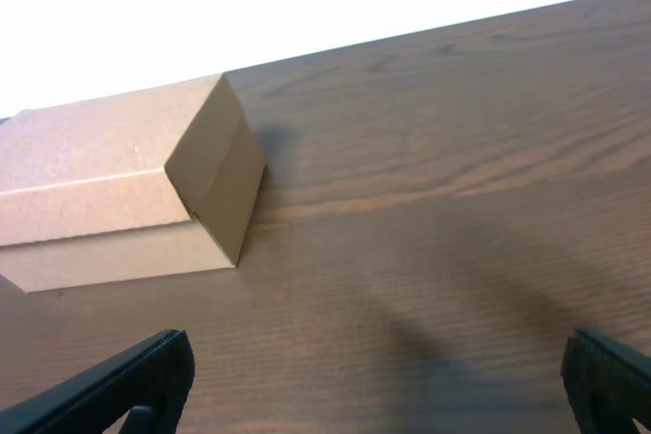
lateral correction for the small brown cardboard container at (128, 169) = left
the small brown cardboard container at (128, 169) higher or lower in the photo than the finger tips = higher
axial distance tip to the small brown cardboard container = 6 inches
